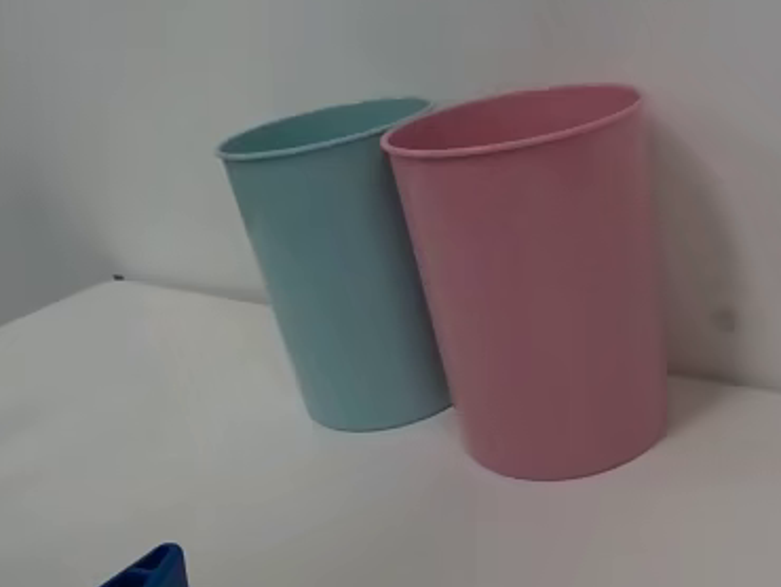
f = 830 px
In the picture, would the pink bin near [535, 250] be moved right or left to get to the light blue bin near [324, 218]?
Left.
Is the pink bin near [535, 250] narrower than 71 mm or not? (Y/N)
N.
